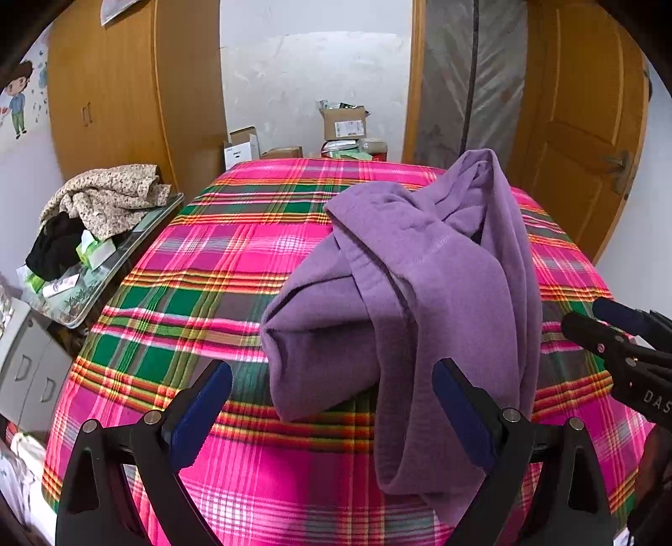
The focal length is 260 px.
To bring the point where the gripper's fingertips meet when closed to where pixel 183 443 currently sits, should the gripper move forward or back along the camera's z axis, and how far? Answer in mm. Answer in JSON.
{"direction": "back", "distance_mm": 69}

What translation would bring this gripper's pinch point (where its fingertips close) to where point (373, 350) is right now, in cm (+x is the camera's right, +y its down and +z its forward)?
(2.8, 0.9, 5.0)

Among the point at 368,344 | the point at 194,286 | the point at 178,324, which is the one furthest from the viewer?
the point at 194,286

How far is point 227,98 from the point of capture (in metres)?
1.00

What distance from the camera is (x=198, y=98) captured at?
0.78 meters

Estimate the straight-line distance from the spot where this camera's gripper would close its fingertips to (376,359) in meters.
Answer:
0.06

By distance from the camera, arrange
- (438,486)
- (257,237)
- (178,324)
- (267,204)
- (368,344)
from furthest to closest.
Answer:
1. (267,204)
2. (257,237)
3. (178,324)
4. (368,344)
5. (438,486)

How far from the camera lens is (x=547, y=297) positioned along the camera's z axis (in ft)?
0.81

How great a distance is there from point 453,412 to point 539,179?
1579 mm

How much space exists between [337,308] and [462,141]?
5.514 ft

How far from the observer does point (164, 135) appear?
26.04 inches

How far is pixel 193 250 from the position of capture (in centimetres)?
30.2

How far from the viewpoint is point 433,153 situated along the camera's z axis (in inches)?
55.19

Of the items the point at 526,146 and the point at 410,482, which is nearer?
the point at 410,482

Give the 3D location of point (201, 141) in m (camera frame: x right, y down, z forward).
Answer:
(-0.599, -0.665, 0.916)

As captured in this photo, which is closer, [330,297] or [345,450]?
[345,450]

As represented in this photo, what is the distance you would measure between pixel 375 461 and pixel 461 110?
1757 mm

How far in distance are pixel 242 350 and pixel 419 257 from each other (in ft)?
0.52

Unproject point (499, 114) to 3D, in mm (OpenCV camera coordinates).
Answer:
(1056, -1120, 1124)

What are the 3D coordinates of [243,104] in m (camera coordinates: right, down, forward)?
(-0.470, -0.956, 1.034)

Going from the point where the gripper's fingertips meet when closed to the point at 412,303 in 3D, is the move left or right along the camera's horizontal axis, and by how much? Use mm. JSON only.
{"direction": "right", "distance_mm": 49}

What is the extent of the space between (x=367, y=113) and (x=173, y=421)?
1352mm

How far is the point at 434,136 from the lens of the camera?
1.32m

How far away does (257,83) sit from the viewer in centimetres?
95.2

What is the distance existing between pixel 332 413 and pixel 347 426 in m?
0.01

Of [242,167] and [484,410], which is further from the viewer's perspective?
[242,167]

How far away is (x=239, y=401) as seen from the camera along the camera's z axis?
0.17 metres
